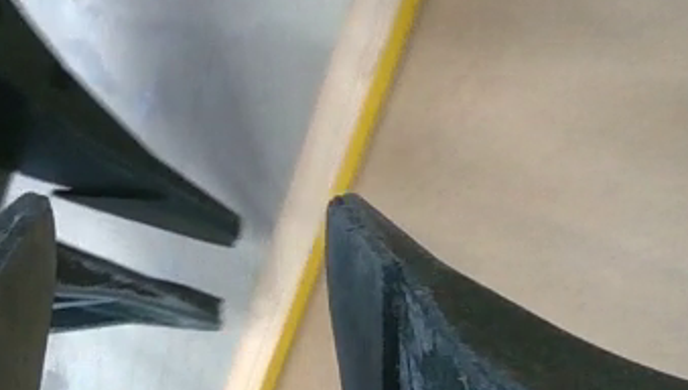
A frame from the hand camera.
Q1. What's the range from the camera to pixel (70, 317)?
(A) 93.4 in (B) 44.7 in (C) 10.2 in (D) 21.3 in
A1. (C) 10.2 in

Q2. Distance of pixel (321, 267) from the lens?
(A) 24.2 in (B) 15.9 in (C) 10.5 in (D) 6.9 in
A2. (C) 10.5 in

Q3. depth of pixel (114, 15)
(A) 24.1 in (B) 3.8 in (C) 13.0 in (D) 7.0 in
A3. (C) 13.0 in

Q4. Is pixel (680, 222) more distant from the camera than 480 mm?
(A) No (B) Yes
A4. (A) No

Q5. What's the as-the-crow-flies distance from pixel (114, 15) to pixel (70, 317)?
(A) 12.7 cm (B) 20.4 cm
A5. (A) 12.7 cm

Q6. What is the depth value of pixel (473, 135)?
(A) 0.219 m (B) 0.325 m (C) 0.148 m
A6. (A) 0.219 m

